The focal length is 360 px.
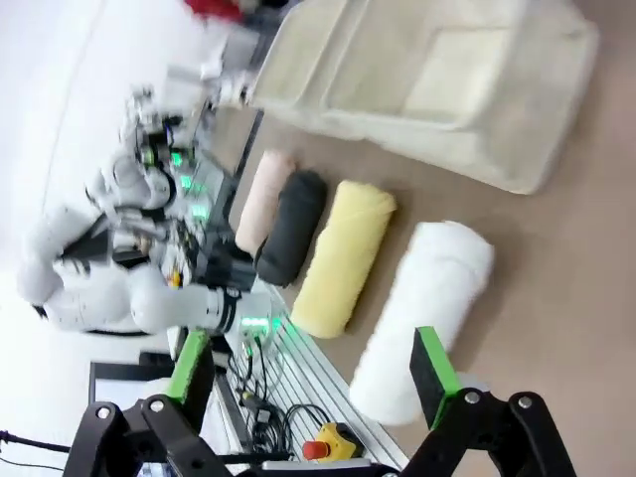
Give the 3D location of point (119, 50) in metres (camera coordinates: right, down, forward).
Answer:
(-2.683, -2.634, 3.824)

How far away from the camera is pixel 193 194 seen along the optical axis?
251.8cm

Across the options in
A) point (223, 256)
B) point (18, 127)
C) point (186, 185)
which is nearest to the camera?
point (223, 256)

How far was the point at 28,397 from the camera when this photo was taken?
7.678 feet

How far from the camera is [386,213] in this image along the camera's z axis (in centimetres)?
44.6

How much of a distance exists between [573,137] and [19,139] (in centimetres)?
564.1

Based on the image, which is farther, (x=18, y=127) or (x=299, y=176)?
(x=18, y=127)

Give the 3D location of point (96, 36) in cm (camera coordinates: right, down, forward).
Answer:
(-297.5, -280.7, 358.0)

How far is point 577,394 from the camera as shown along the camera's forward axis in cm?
22.8

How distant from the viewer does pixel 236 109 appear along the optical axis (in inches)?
82.49

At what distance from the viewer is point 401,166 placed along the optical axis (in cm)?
48.4

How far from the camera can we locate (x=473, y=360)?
1.075 feet

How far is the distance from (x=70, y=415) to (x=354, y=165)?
342.9cm

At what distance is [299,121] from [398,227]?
0.310 meters

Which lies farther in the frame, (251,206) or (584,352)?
(251,206)

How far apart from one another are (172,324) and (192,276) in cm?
117.1

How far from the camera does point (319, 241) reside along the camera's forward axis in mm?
473

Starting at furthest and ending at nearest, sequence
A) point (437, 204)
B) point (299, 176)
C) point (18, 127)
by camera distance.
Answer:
point (18, 127), point (299, 176), point (437, 204)

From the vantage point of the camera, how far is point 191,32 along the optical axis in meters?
4.107

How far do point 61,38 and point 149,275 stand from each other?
4.847 meters

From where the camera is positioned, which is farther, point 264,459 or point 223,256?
point 223,256

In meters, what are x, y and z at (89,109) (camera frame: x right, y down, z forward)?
(-3.129, -1.858, 3.983)
